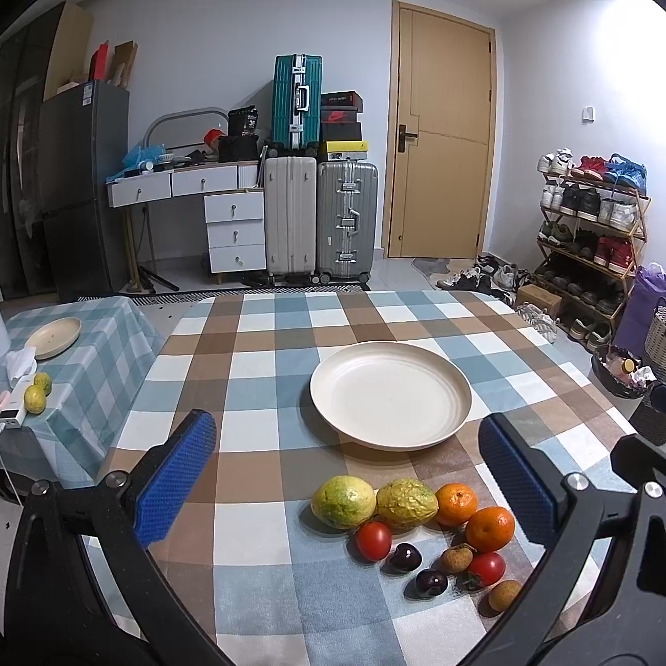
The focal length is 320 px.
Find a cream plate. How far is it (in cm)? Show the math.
Pixel: (395, 396)
Edges: (309, 388), (471, 404)
Size in pixels = sqrt((471 - 309)**2 + (404 - 388)**2) = 163 px
Physical size ~ 19.9 cm
Depth = focal length * physical size / size in pixels = 320 * 19.9 / 163 = 39.1 cm
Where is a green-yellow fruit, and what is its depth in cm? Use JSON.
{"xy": [344, 502], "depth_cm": 21.9}
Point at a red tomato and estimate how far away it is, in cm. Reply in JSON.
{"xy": [373, 537], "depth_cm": 20.5}
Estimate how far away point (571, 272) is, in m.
1.536
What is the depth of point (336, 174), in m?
1.658
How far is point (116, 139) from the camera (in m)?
1.418
